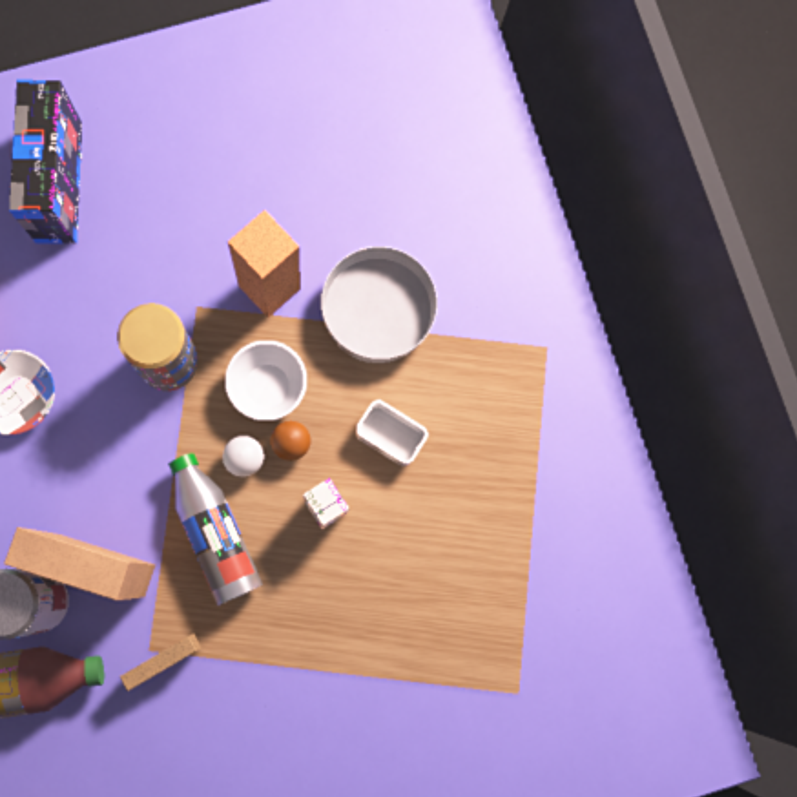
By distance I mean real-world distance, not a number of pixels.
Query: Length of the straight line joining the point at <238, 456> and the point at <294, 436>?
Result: 0.06 meters
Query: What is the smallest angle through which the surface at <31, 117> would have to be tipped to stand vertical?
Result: 90 deg
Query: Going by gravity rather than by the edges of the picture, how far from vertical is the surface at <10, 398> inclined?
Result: 89 deg
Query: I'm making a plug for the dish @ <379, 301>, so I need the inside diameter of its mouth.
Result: 0.12 meters
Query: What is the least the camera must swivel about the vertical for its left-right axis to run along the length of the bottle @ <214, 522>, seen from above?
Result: 65 deg
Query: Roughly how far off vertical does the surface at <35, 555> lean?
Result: 90 deg
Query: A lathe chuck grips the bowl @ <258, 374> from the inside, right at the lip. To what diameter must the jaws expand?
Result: 0.08 meters
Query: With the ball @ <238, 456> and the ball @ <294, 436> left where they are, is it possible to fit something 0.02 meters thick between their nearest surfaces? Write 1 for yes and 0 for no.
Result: 0
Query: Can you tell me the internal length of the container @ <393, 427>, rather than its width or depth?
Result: 0.06 meters
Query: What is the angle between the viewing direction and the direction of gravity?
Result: 12 deg
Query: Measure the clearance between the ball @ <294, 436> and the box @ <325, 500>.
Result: 0.04 meters
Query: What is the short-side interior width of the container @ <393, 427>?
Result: 0.04 meters
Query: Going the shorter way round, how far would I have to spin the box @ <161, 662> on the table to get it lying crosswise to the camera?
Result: 31 deg
